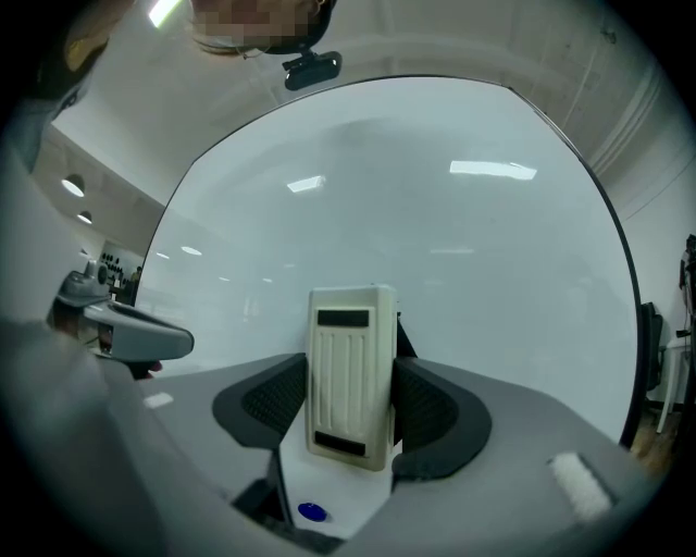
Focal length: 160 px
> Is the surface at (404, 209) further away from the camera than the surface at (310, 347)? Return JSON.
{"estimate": true}
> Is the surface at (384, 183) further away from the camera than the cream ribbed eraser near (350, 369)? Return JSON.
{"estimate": true}
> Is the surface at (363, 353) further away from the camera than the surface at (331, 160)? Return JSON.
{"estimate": false}
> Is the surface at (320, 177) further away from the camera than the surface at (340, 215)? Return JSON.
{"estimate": true}
